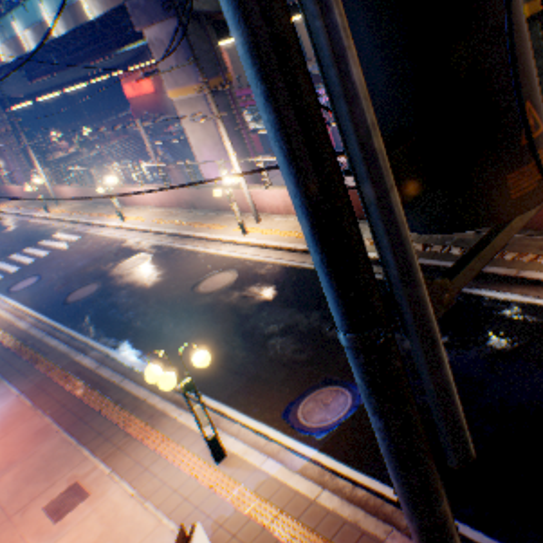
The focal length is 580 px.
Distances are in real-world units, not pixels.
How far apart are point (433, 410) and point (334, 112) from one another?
4.15 ft

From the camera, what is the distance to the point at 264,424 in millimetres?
11442

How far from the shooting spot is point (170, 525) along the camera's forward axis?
32.3 feet

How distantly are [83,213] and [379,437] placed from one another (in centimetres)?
3285

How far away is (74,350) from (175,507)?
8111mm

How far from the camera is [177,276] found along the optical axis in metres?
20.0

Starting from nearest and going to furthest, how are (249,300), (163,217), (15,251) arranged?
(249,300) < (163,217) < (15,251)

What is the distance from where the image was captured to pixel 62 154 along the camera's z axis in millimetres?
64579

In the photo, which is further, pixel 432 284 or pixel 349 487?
pixel 349 487

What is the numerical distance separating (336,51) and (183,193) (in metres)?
24.8

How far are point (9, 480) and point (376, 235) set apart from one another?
41.1 feet

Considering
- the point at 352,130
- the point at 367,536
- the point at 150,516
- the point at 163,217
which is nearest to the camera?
the point at 352,130

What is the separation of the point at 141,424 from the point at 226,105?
1547cm

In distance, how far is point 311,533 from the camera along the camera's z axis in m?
8.62

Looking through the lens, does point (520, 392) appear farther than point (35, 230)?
No

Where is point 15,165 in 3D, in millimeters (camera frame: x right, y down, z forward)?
(-21031, -9256, 49897)

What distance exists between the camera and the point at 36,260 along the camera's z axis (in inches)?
1114

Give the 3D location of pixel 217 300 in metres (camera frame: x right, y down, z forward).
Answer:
(-1.47, 0.70, 17.17)

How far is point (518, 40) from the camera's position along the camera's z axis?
2.08 metres

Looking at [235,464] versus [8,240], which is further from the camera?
[8,240]

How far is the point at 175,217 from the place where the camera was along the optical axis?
26003 millimetres

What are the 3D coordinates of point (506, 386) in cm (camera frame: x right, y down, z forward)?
(402, 191, 980)

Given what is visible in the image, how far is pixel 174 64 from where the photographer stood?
24.2 metres
